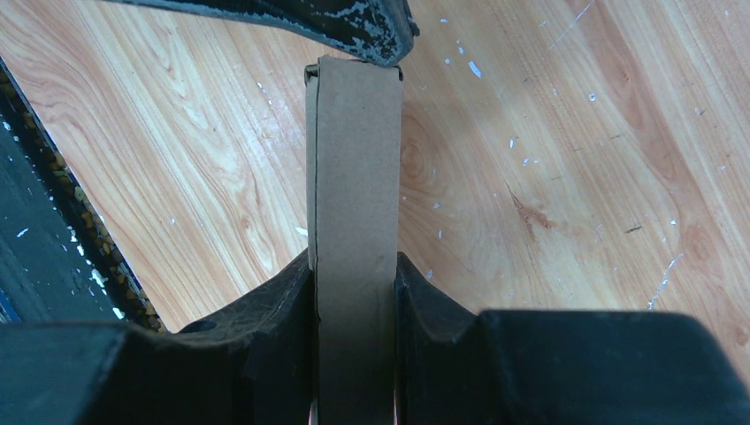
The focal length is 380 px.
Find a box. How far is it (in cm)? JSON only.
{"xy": [354, 177], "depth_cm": 10.0}
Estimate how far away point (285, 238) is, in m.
0.198
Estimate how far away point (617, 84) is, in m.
0.169
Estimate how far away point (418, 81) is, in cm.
17.9
